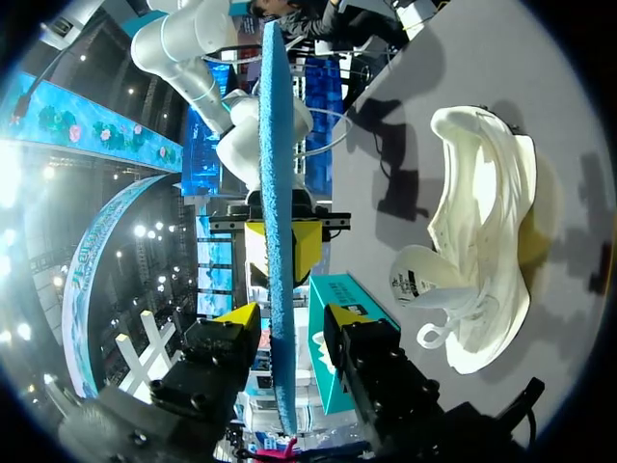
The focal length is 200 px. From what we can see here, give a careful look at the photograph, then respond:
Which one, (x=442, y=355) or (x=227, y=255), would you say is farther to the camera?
(x=227, y=255)

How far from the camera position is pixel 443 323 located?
24.0cm

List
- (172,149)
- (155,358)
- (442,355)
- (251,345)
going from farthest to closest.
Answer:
1. (172,149)
2. (155,358)
3. (442,355)
4. (251,345)

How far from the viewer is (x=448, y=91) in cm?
19.6

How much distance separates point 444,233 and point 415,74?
332 millimetres

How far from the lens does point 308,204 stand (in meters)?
0.205

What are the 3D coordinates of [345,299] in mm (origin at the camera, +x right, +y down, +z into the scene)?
(118, 184, 517)

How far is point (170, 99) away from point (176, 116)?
644 mm

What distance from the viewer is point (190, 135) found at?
2.046 meters

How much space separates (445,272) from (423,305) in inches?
2.44

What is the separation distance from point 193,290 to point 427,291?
7.200m

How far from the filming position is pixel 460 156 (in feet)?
0.470

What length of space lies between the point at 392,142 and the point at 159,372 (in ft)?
20.223

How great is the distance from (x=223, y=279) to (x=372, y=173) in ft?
20.886

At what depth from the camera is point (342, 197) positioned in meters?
0.780

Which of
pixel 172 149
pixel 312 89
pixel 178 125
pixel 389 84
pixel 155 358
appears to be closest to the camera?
pixel 389 84

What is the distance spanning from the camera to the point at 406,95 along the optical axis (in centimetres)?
30.9

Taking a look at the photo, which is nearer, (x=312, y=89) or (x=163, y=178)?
(x=312, y=89)

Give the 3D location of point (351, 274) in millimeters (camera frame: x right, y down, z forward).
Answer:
(173, 152, 686)

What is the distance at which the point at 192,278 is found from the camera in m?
5.936

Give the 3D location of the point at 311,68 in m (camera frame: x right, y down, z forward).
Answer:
(0.129, -2.019, 1.960)

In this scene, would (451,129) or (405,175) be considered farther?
(405,175)

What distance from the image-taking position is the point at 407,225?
368mm
